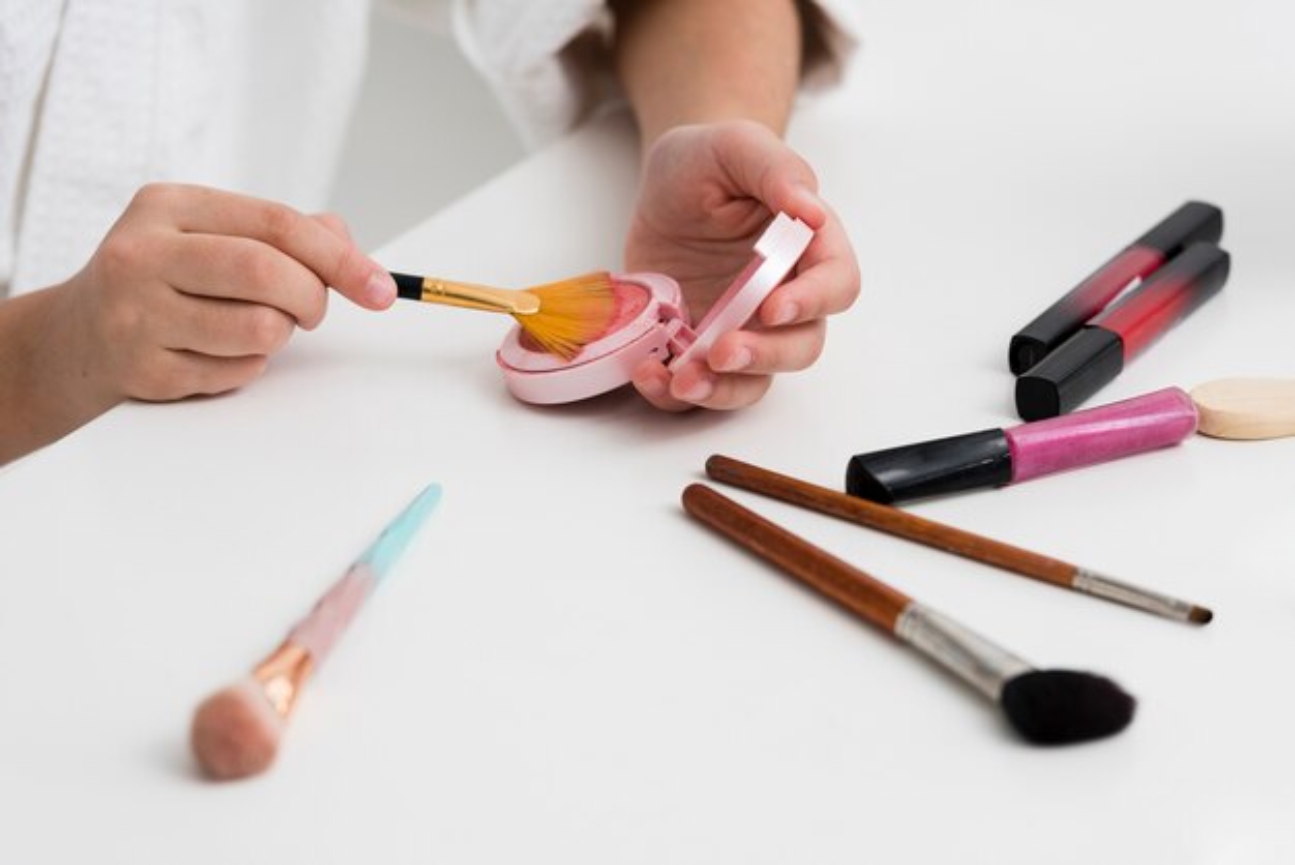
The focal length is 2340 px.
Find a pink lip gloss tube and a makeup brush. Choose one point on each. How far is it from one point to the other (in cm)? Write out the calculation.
Pink lip gloss tube: pixel (1025, 450), depth ≈ 75.1 cm
Makeup brush: pixel (950, 541), depth ≈ 71.4 cm
Difference in the image plane ≈ 4.0 cm
Depth difference = 75.1 − 71.4 = 3.7 cm
Total distance = √(difference in the image plane² + depth difference²) = √(4.0² + 3.7²) = 5.4 cm
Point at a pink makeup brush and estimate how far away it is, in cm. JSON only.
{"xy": [286, 671], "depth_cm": 64.6}
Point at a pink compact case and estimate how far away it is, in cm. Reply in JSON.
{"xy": [652, 325], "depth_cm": 79.6}
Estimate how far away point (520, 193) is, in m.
0.994
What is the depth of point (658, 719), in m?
0.650
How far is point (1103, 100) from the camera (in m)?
1.076
